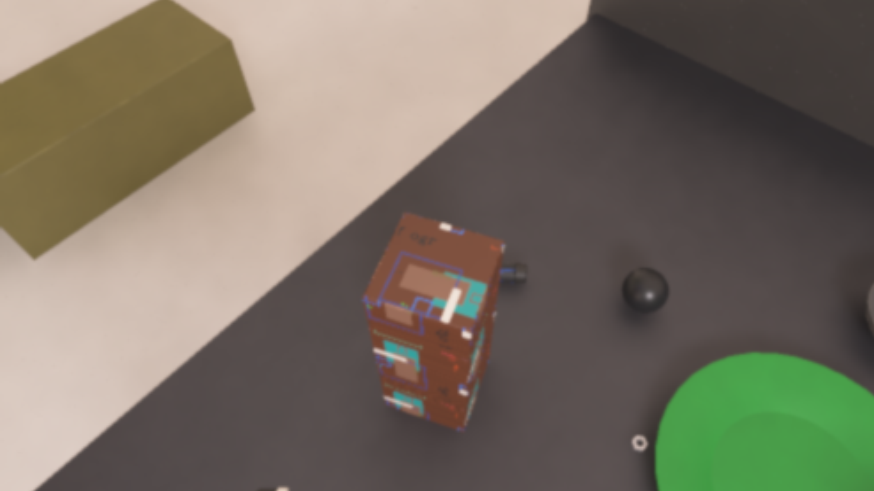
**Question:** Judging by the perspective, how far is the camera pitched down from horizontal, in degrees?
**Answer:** about 56 degrees

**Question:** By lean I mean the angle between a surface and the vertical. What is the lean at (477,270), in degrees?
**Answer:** about 90 degrees

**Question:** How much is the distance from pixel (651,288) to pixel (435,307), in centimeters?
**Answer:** about 25 cm

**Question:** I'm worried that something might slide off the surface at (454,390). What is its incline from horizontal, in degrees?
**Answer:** about 90 degrees

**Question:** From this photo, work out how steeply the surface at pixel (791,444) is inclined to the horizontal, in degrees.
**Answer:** about 0 degrees

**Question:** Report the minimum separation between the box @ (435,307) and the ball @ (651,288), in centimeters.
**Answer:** about 13 cm

